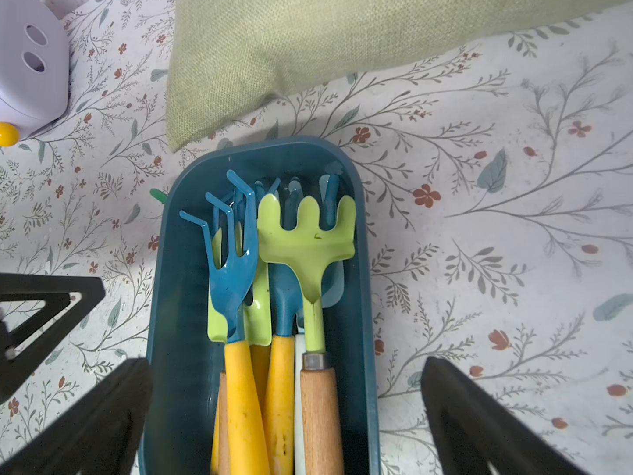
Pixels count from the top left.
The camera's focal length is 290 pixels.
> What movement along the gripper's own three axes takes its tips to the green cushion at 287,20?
1mm left, 105mm up, 162mm forward
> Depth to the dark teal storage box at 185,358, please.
244mm
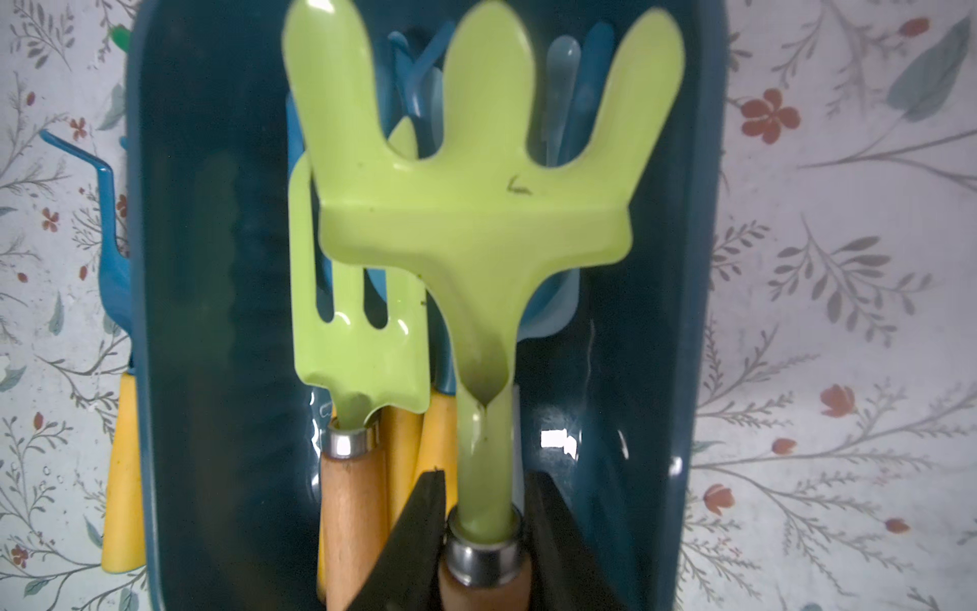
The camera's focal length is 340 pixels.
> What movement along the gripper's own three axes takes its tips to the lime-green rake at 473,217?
3mm left, 70mm up, 10mm forward
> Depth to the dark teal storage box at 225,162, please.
127mm
